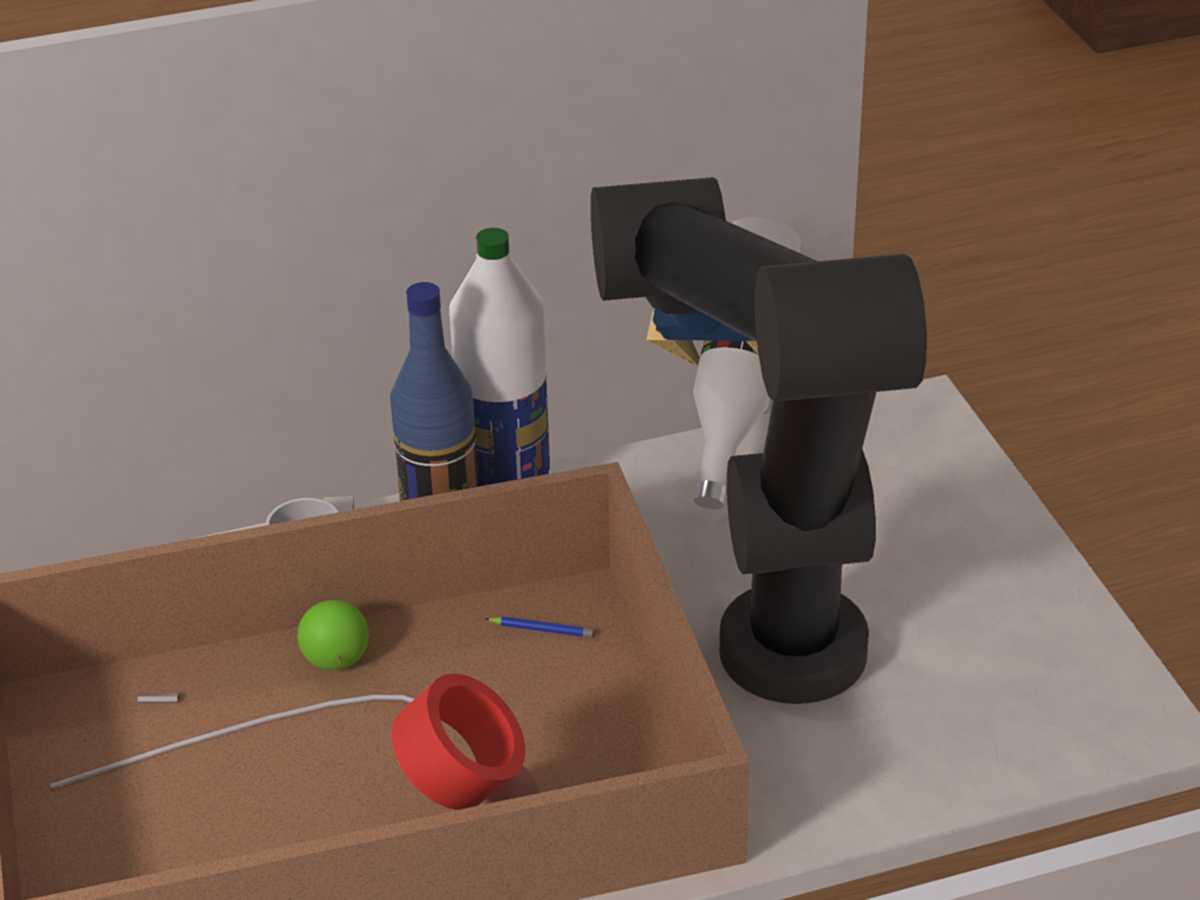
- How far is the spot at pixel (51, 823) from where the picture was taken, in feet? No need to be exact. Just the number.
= 7
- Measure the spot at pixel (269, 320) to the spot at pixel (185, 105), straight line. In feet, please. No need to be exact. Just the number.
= 1
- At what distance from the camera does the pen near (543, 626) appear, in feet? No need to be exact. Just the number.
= 7
